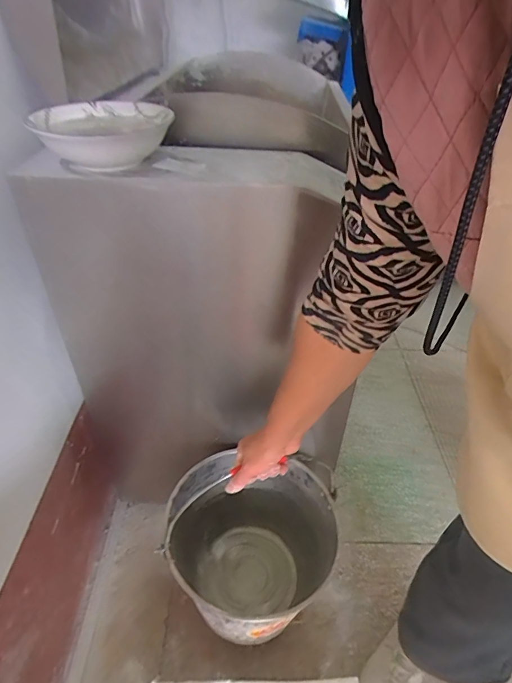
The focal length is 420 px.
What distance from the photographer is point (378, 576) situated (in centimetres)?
105.0

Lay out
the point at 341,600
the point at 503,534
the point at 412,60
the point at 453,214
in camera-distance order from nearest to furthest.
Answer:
1. the point at 412,60
2. the point at 453,214
3. the point at 503,534
4. the point at 341,600

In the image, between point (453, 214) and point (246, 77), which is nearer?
point (453, 214)

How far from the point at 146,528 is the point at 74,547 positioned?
0.744 ft

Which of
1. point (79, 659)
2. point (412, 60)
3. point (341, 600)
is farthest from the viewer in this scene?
point (341, 600)

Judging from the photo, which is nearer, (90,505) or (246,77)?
(90,505)

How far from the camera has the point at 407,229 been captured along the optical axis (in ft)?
0.938

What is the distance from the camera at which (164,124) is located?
606 millimetres

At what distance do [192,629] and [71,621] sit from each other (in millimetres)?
268

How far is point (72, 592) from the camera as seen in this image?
937 mm

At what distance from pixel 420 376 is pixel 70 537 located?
1.277 meters

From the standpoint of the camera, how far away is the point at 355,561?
3.547 ft

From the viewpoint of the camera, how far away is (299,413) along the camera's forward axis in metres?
0.552

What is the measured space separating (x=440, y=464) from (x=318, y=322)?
106.9 cm

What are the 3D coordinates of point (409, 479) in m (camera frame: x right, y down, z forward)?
(0.458, 0.413, 1.267)

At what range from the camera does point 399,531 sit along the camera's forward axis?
3.732ft

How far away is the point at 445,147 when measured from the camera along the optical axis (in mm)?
205

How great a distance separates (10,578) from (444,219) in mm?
812

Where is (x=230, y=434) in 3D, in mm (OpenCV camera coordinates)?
(-55, 199, 911)

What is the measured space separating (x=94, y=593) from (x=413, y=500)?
869 millimetres

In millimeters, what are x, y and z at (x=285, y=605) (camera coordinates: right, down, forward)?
(62, 553, 888)

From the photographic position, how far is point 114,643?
93.8 centimetres

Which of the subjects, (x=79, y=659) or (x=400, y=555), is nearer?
(x=79, y=659)
